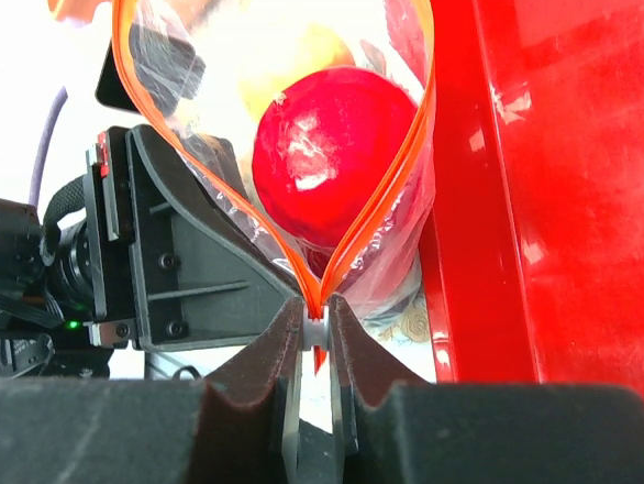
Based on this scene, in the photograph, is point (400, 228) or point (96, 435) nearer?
point (96, 435)

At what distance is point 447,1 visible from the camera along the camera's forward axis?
27.4cm

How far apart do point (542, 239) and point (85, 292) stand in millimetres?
260

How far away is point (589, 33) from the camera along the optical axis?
9.32 inches

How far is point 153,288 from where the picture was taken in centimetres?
18.5

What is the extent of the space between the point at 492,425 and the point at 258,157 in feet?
0.525

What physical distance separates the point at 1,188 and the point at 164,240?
561mm

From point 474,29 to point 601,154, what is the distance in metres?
0.119

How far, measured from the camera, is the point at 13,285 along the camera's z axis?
225mm

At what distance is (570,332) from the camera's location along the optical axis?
0.237m

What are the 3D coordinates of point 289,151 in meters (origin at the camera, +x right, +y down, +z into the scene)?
(-0.013, -0.035, 0.169)

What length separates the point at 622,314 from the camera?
0.219m

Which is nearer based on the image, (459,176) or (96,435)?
(96,435)

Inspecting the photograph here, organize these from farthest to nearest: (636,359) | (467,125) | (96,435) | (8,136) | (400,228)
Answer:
1. (8,136)
2. (467,125)
3. (636,359)
4. (400,228)
5. (96,435)

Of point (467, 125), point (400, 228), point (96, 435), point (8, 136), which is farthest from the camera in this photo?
point (8, 136)

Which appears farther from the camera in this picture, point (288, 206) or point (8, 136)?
point (8, 136)

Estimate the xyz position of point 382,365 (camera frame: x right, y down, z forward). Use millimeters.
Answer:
(12, 25, 87)

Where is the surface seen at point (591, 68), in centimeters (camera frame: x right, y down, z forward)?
(14.7, -9.4, 23.5)

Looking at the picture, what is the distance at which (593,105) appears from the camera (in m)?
0.233

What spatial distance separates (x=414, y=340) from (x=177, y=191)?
0.214 m

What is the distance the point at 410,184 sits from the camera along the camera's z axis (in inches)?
6.14

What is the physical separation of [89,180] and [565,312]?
255 millimetres

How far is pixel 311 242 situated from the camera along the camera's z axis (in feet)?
0.548
